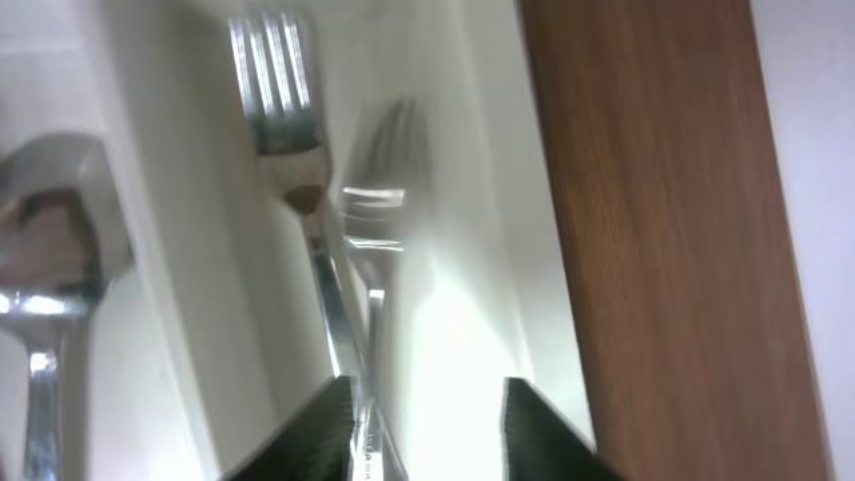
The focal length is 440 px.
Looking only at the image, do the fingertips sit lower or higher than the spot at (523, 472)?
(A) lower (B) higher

(B)

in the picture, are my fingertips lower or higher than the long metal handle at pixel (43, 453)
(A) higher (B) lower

(A)

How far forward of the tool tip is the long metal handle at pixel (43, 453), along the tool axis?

2.6 cm

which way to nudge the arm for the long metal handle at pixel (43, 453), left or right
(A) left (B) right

(A)

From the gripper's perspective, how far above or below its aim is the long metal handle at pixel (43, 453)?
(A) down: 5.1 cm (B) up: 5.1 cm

(A)

